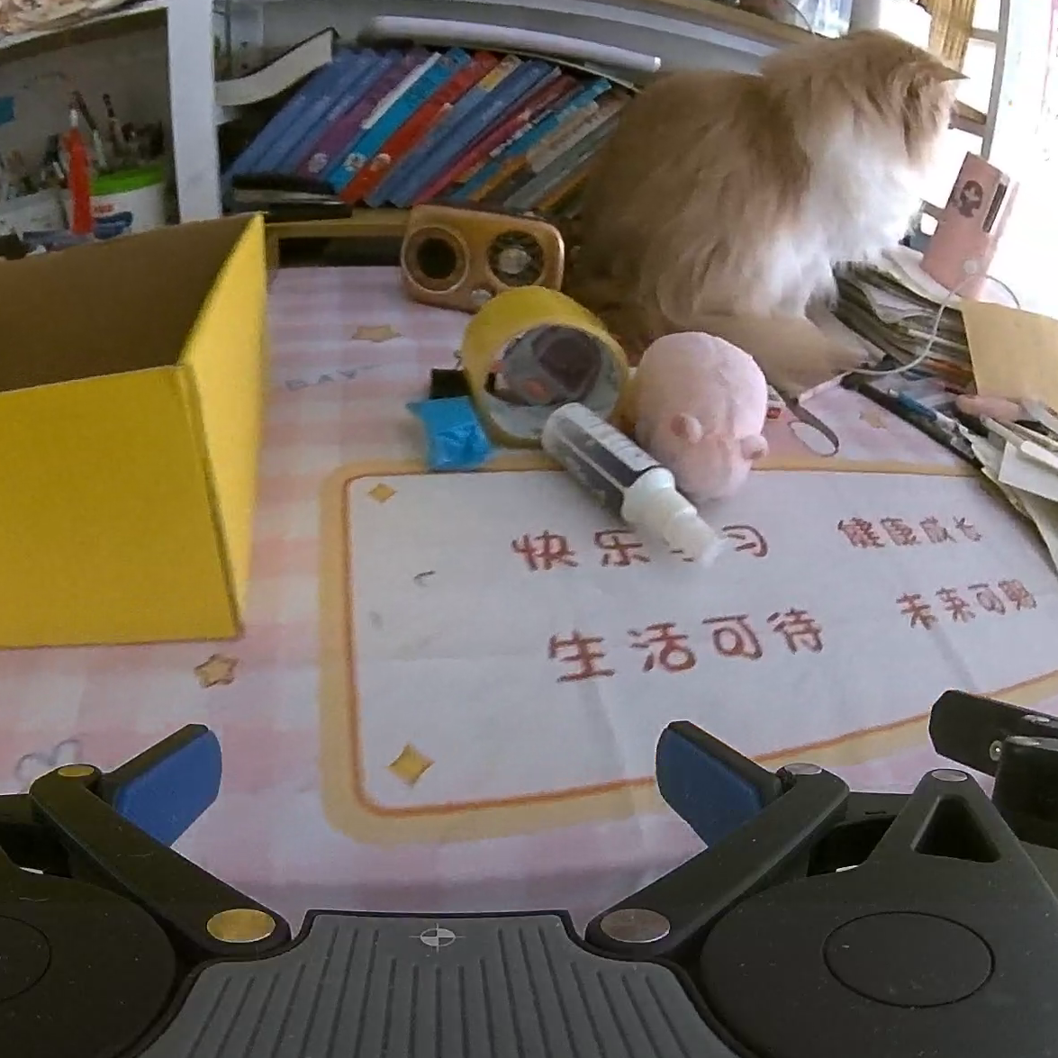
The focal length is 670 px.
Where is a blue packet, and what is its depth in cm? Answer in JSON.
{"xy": [453, 437], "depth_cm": 34.6}
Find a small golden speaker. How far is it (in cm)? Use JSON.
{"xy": [484, 257], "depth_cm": 49.3}
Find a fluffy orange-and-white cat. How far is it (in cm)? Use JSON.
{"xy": [764, 180], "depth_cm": 43.6}
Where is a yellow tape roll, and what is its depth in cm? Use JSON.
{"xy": [543, 365], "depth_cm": 37.4}
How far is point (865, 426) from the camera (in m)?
0.446
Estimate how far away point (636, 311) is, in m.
0.510
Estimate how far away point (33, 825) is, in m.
0.080
